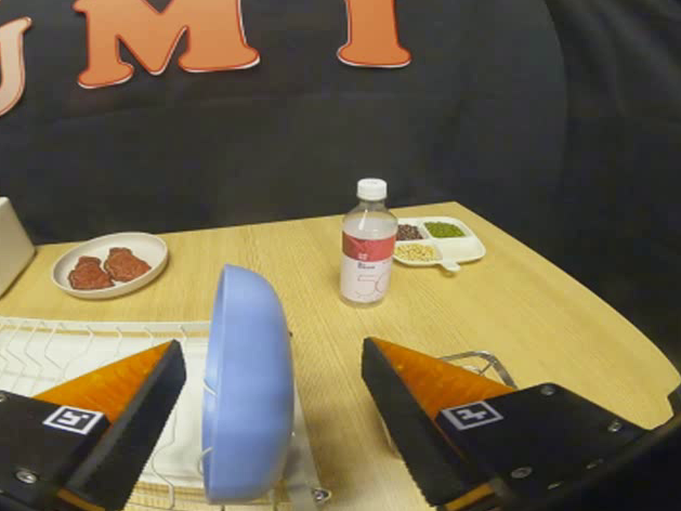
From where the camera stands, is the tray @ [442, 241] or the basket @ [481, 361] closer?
the basket
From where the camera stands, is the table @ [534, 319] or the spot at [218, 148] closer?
the table @ [534, 319]
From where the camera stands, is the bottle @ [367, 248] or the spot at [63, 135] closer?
the bottle @ [367, 248]
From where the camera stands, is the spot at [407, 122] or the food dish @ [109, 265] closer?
the food dish @ [109, 265]
